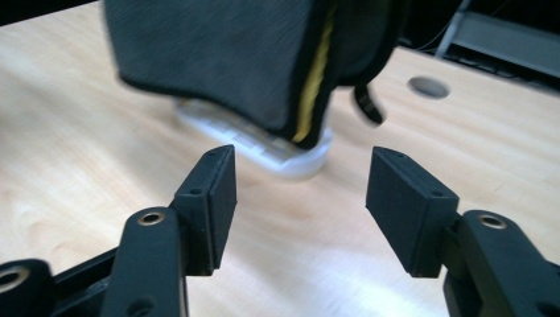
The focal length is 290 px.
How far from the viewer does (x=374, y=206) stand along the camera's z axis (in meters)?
0.104

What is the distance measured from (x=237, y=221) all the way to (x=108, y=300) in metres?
0.168

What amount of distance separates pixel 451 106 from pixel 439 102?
1.3 cm

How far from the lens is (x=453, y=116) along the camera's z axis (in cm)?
31.8

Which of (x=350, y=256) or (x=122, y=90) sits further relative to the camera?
(x=122, y=90)

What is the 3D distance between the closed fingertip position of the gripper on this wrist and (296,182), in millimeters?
130

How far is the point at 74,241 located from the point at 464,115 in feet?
1.262

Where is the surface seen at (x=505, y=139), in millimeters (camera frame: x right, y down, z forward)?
(234, -20, 295)

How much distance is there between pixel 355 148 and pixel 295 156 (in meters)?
0.074

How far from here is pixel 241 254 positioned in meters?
0.197

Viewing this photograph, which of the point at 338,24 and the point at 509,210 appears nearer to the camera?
the point at 338,24

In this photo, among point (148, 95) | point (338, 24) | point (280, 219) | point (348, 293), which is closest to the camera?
point (338, 24)

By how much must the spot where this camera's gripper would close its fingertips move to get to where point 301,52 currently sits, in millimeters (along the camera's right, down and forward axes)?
(4, -66, 49)

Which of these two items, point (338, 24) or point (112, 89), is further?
point (112, 89)

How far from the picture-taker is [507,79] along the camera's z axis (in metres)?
1.615

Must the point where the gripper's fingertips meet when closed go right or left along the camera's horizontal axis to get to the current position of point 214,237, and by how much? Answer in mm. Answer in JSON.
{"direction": "left", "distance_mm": 26}

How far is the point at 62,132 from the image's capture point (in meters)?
0.270

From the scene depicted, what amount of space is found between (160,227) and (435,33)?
2025mm

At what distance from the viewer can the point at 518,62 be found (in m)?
1.275

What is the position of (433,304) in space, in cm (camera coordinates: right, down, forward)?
(9.7, 9.2, 18.0)

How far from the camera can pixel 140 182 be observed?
0.768 feet

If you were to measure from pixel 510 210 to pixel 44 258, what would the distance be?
348 millimetres

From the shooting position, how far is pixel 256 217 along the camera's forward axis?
0.713 feet

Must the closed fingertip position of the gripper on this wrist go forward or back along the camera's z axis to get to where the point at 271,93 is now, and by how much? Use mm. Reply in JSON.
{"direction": "forward", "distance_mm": 74}

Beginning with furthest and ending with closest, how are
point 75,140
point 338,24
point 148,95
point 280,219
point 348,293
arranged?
point 148,95, point 75,140, point 280,219, point 348,293, point 338,24

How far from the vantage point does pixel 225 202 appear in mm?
88

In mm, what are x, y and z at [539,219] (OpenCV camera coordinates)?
(208, 49, 228)
